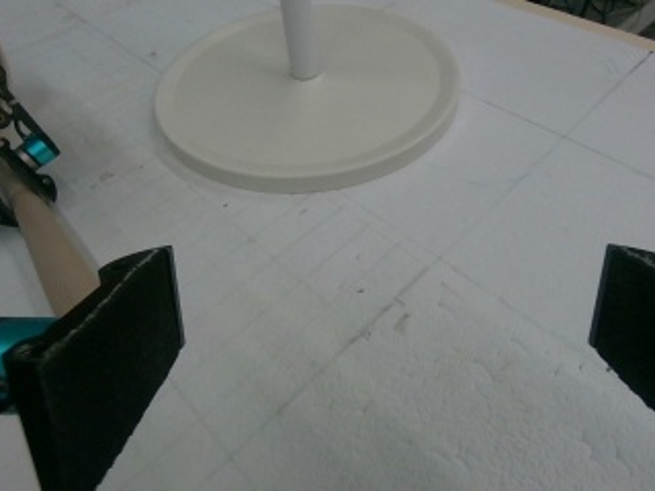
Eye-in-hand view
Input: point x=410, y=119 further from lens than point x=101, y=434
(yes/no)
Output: yes
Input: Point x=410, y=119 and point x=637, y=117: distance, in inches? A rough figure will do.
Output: 6 in
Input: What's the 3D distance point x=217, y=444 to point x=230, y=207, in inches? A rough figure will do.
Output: 5 in
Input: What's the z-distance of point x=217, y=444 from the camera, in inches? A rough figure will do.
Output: 7 in
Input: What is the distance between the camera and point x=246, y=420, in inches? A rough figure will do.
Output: 7 in
